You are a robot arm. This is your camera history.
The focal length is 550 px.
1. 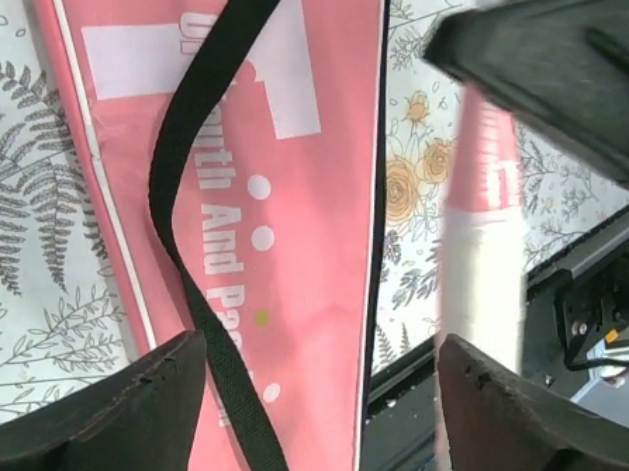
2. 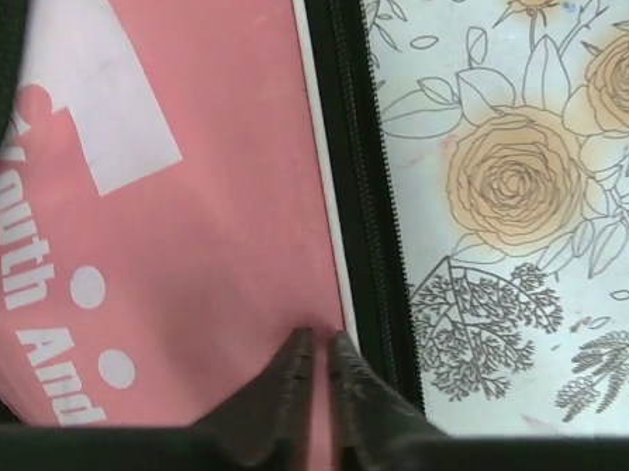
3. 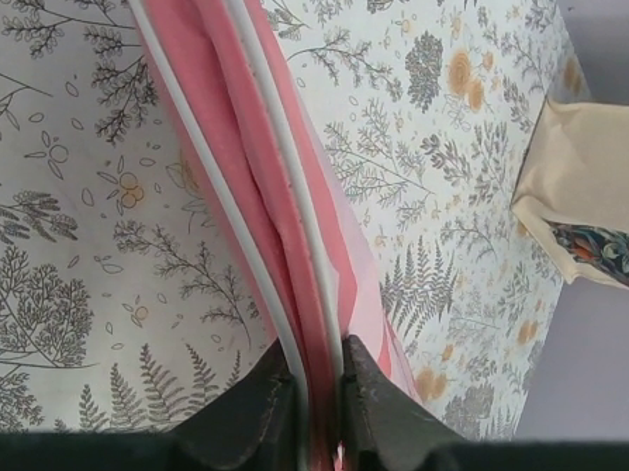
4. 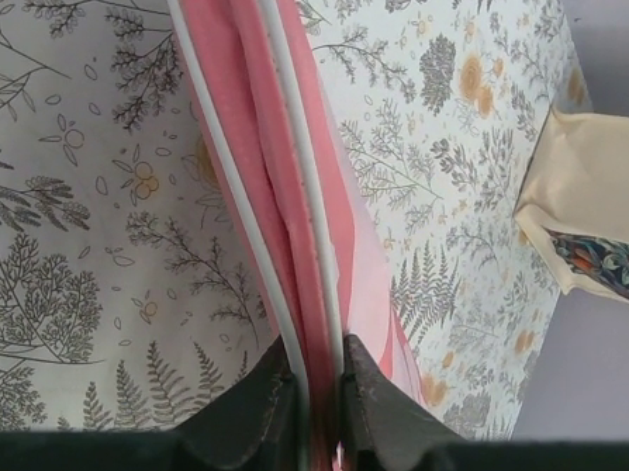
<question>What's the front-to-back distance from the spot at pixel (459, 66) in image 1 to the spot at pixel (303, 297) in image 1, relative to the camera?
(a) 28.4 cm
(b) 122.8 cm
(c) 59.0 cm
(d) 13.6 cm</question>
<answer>(d) 13.6 cm</answer>
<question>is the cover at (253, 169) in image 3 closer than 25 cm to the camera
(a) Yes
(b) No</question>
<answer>(a) Yes</answer>
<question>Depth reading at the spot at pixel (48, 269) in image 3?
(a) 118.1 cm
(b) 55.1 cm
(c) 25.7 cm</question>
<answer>(c) 25.7 cm</answer>
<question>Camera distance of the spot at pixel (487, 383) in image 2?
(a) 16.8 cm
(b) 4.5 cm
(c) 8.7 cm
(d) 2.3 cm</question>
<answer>(a) 16.8 cm</answer>
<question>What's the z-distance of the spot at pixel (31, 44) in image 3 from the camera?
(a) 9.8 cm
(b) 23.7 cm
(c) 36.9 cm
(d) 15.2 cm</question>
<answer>(b) 23.7 cm</answer>
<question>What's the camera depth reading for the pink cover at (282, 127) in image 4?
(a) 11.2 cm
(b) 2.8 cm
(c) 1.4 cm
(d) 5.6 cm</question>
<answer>(a) 11.2 cm</answer>
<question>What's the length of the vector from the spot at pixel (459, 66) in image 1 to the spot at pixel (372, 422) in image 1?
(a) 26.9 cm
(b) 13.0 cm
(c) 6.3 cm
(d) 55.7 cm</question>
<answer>(a) 26.9 cm</answer>
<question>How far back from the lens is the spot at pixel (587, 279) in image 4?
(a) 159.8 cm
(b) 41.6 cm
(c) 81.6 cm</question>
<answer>(c) 81.6 cm</answer>
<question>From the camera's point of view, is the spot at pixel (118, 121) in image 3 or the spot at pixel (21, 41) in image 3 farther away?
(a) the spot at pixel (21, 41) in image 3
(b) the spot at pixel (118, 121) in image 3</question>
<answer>(b) the spot at pixel (118, 121) in image 3</answer>
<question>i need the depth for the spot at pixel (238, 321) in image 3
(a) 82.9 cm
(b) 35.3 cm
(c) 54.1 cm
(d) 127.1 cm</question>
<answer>(b) 35.3 cm</answer>
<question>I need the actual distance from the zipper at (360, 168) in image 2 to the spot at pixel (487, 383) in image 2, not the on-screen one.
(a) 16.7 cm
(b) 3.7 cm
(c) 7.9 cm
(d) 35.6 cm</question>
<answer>(c) 7.9 cm</answer>
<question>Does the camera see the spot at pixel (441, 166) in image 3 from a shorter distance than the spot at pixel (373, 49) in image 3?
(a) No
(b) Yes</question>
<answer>(a) No</answer>
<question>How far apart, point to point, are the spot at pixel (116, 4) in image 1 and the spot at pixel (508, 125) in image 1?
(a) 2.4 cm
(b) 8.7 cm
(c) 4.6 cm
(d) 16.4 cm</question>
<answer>(d) 16.4 cm</answer>
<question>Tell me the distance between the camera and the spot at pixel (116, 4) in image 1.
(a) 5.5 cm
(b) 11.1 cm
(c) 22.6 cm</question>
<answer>(c) 22.6 cm</answer>
